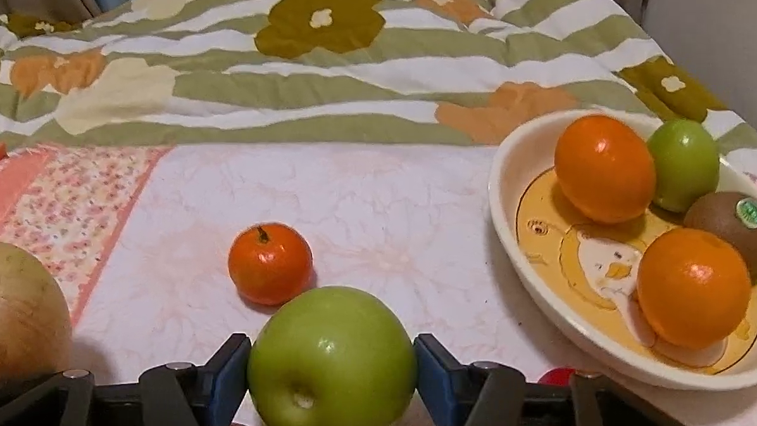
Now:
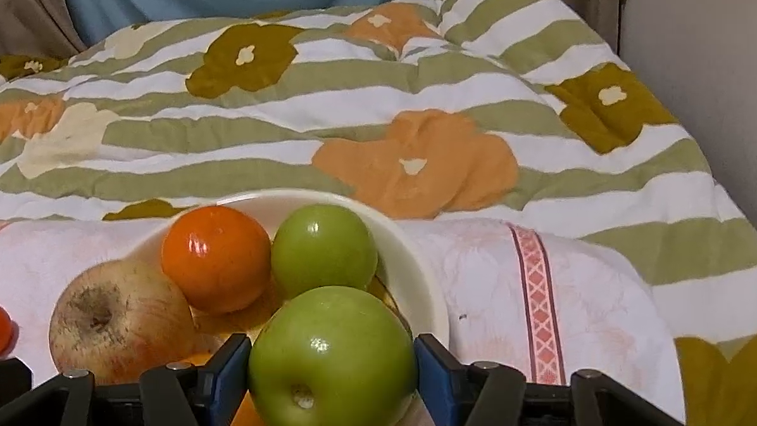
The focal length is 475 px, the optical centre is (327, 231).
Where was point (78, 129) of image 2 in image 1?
[128, 83]
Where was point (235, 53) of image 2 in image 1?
[307, 16]
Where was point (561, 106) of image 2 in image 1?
[633, 90]
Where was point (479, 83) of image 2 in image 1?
[568, 63]
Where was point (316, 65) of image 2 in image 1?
[411, 31]
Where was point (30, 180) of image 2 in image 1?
[76, 136]
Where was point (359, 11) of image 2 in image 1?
out of view
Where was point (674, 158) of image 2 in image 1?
[739, 138]
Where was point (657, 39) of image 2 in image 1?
[681, 39]
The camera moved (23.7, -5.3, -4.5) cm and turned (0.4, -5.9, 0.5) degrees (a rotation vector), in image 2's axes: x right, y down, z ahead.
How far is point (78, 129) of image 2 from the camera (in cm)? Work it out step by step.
Match in image 1: (128, 83)
Lens distortion: too large to triangulate
Depth by eye ≈ 89.1 cm
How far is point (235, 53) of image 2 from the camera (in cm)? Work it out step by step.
Match in image 1: (307, 16)
Lens distortion: too large to triangulate
Depth by eye ≈ 91.8 cm
